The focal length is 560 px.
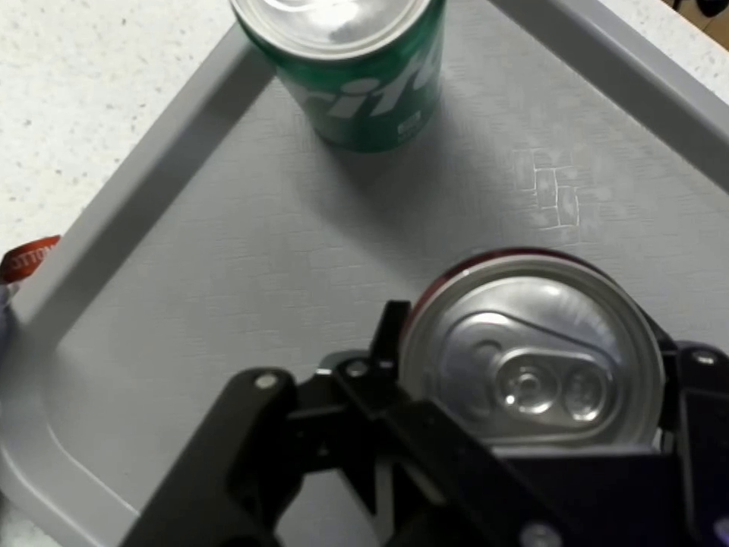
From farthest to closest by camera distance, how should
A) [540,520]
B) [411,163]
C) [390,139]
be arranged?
[411,163] → [390,139] → [540,520]

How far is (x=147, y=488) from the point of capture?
0.247m

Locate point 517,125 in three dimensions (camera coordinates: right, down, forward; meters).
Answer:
(0.065, -0.063, 0.232)

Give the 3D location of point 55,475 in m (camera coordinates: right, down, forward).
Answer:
(-0.130, 0.085, 0.244)

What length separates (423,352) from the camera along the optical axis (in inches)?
5.15

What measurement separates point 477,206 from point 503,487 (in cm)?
17.0

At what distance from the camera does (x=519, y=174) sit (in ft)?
0.763

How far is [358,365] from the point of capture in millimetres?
123

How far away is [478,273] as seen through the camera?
0.428 feet

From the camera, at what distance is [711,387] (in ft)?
0.358

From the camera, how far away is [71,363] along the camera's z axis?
0.813 feet

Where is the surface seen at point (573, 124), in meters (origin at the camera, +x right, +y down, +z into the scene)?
(0.089, -0.063, 0.230)

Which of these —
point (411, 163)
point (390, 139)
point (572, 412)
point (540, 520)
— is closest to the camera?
point (540, 520)

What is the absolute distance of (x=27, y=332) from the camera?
23.6 cm

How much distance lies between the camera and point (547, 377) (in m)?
0.123

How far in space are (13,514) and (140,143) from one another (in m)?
0.169

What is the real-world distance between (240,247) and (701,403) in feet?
0.612

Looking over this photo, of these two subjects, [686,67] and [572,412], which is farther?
[686,67]

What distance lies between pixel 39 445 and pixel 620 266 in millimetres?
258

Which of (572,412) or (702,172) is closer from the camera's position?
(572,412)

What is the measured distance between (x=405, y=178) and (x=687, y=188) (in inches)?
4.70

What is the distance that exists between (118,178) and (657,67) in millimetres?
218

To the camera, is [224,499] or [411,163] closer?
[224,499]
